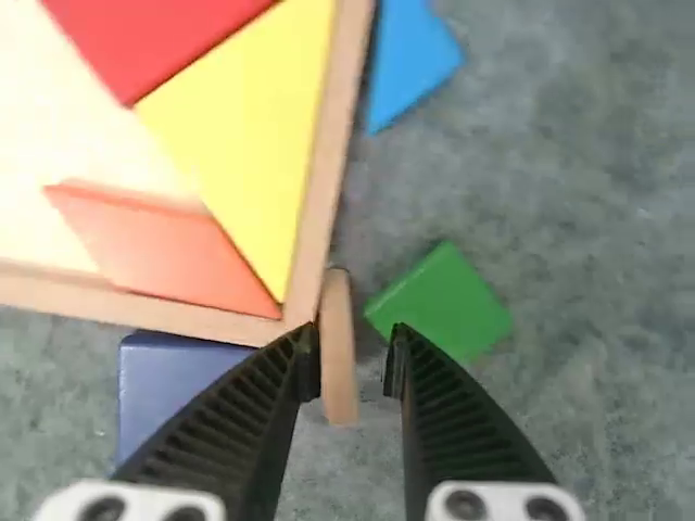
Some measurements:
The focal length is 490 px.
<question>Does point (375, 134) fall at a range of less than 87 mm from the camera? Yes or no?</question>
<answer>No.</answer>
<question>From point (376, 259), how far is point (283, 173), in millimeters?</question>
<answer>Estimated: 40 mm.</answer>
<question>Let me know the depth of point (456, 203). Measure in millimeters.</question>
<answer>154 mm from the camera.</answer>
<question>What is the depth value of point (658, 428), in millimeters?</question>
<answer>Looks like 169 mm.</answer>
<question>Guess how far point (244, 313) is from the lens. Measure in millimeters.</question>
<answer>Its depth is about 148 mm.</answer>
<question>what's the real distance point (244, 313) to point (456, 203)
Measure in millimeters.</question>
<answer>Roughly 74 mm.</answer>
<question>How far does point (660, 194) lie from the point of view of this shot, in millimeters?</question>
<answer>Close to 156 mm.</answer>
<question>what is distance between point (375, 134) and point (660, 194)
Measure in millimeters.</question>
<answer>Straight line: 92 mm.</answer>
